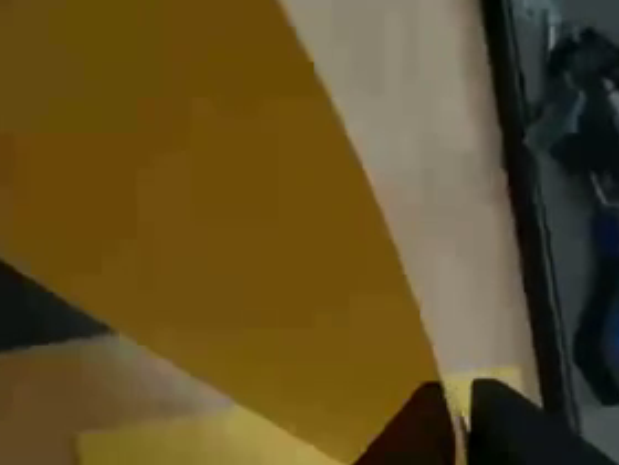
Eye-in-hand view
Comparing the spot at pixel <441, 344> and the spot at pixel <270, 441>, the smaller distance from the camera belongs to the spot at pixel <270, 441>.
In camera coordinates, the spot at pixel <613, 280> has a depth of 240 cm.
Of the spot at pixel <427, 401> and the spot at pixel <74, 417>, the one with the larger depth is the spot at pixel <74, 417>.
Taking depth into account, the spot at pixel <613, 280> and the spot at pixel <270, 441> are 234 cm apart.
From the camera, the spot at pixel <606, 257> is more distant than the spot at pixel <429, 191> by 197 cm.
From the spot at pixel <427, 401> to the spot at pixel <74, 417> it is 21 cm.
